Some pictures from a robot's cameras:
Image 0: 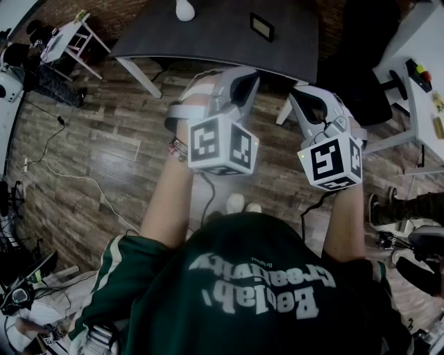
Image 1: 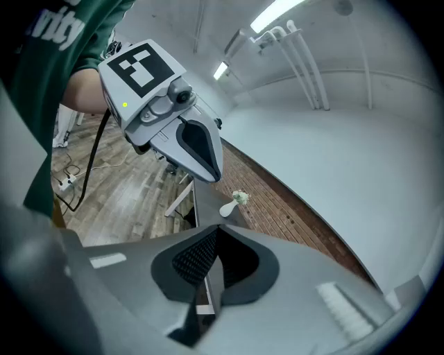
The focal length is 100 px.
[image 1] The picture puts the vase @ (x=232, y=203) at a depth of 0.99 metres.
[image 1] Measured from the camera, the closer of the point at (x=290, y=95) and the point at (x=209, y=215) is the point at (x=209, y=215).
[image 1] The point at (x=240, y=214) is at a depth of 1.38 metres.
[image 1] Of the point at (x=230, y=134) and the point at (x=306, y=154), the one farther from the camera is the point at (x=230, y=134).
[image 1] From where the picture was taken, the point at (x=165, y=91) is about 0.10 metres away.
